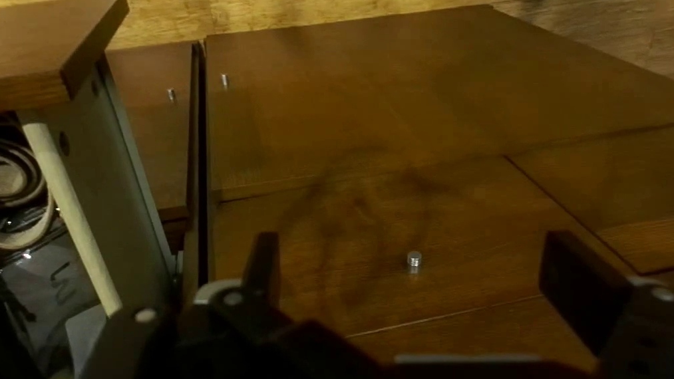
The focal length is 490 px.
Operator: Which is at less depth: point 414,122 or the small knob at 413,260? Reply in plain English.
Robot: Out of point 414,122 and the small knob at 413,260, closest to the camera is the small knob at 413,260.
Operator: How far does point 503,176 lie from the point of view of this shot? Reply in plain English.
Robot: Measured from the camera, point 503,176 is 55.0 cm away.
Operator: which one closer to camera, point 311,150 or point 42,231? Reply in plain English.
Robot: Looking at point 311,150 and point 42,231, what sits nearer the lens is point 42,231.
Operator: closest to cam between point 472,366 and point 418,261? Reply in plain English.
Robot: Looking at point 472,366 and point 418,261, what sits nearer the lens is point 472,366.
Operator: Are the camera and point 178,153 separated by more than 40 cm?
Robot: Yes.
